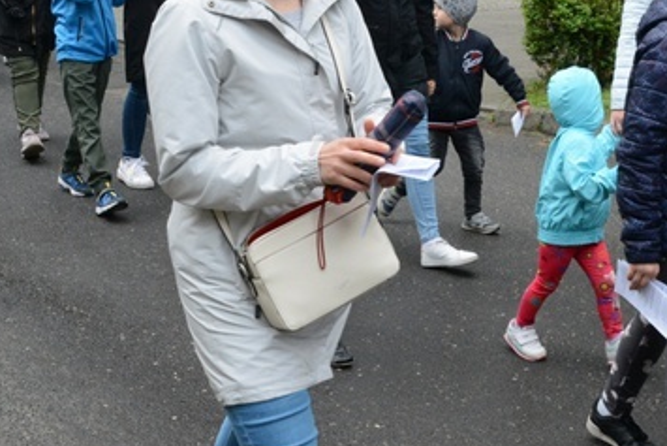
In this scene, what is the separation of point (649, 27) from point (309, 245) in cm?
153

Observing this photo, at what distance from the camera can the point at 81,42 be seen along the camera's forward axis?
8.32 m

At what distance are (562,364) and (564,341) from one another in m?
0.28

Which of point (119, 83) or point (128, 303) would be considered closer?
point (128, 303)

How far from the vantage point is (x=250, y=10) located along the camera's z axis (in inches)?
125

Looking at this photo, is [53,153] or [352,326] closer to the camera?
[352,326]

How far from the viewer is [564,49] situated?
11.6 meters

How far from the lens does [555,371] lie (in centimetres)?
563

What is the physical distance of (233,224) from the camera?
326 centimetres

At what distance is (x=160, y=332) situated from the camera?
20.3 feet

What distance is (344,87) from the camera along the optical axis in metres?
3.35

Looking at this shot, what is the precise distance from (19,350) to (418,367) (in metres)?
1.73

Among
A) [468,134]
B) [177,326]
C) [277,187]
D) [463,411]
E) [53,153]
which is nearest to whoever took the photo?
[277,187]

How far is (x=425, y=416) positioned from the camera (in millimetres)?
5233

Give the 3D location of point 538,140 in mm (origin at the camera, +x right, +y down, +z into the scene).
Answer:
(1542, -621, 10127)

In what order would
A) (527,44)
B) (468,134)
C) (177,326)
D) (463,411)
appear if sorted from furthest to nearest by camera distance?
(527,44) > (468,134) > (177,326) > (463,411)

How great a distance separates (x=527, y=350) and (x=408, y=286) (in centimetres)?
116

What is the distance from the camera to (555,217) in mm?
5444

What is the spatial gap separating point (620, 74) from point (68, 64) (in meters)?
4.16

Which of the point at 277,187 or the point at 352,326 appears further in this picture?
the point at 352,326

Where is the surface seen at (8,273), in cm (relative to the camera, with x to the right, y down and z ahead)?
(-165, 25, 710)

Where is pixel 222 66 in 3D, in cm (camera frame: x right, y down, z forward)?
(-26, -36, 319)

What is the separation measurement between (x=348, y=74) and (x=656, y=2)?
1270 mm
